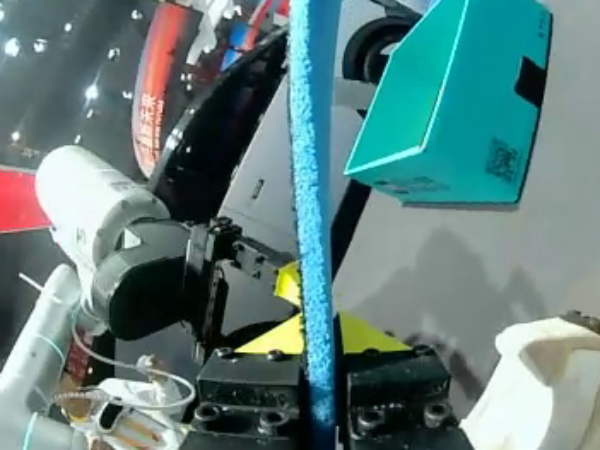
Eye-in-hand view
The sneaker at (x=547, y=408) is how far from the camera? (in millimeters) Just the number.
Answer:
144
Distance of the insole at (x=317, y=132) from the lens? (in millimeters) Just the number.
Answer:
77
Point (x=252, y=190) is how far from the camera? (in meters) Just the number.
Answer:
2.622
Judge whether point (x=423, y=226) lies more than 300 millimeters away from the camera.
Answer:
Yes
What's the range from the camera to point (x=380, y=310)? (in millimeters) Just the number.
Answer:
633
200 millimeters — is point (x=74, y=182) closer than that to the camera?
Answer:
No
